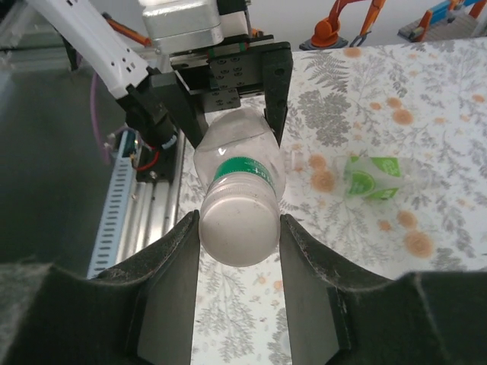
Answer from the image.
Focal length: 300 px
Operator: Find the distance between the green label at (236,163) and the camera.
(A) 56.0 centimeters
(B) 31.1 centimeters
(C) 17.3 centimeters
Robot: C
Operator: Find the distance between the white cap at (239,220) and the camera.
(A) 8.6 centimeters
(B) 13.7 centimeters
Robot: B
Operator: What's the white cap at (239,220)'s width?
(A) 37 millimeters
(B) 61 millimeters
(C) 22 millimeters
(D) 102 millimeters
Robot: A
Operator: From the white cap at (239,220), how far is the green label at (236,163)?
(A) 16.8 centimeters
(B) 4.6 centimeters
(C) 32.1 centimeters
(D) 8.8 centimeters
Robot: B
